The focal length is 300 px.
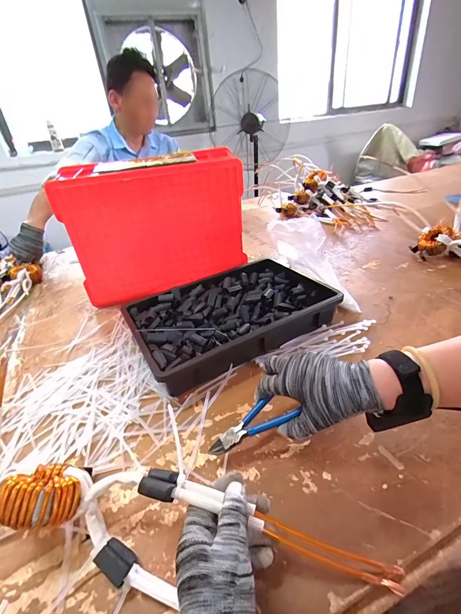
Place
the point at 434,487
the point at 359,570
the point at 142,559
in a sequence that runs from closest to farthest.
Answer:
the point at 359,570, the point at 142,559, the point at 434,487

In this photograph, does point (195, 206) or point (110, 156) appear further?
point (110, 156)

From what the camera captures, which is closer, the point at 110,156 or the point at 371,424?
the point at 371,424

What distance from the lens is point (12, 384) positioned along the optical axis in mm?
529

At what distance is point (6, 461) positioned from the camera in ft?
1.32

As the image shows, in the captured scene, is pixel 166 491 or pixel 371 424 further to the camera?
pixel 371 424

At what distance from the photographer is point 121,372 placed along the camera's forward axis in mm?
524

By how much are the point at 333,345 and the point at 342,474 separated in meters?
0.23

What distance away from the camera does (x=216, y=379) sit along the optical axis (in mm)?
494

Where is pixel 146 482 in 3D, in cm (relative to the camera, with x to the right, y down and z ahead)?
(-7.9, 16.6, 28.4)

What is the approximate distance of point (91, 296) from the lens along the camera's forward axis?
701 millimetres

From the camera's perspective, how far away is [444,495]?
0.32 meters

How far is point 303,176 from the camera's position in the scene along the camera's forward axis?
1.26m

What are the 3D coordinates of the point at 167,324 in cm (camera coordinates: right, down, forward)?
(-11.7, 3.3, 55.4)

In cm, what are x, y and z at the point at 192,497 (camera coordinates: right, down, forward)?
(-3.5, 17.8, 28.1)

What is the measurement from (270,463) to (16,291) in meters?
0.79

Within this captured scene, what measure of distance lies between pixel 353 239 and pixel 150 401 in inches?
31.01

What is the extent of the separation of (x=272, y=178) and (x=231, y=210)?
0.90 meters

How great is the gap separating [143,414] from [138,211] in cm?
41.3

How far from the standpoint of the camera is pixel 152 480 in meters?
0.29

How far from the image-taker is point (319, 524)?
30.7 centimetres

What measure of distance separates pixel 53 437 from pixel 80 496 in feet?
0.50

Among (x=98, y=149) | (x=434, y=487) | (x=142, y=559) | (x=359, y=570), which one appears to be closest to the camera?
(x=359, y=570)
